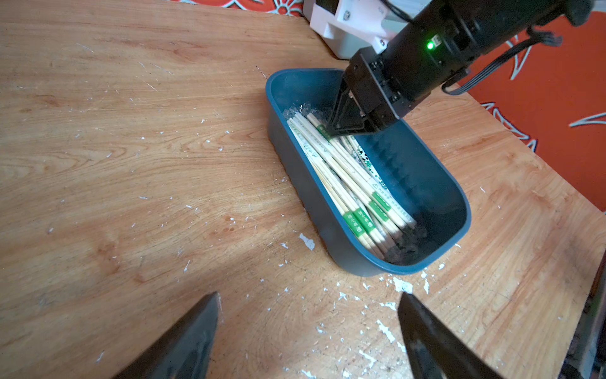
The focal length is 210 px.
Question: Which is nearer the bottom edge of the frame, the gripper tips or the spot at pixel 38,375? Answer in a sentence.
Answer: The spot at pixel 38,375 is closer to the bottom edge than the gripper tips.

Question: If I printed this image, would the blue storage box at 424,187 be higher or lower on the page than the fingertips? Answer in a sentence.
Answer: In the image, the blue storage box at 424,187 appears higher than the fingertips.

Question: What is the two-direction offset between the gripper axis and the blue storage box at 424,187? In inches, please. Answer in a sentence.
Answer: To line the gripper up with the blue storage box at 424,187 in its own frame, it should move 5.9 in right and 1.4 in down.

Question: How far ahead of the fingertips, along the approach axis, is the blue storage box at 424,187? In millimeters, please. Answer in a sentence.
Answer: Measured along the approach axis, the fingertips are short of the blue storage box at 424,187 by 174 mm.

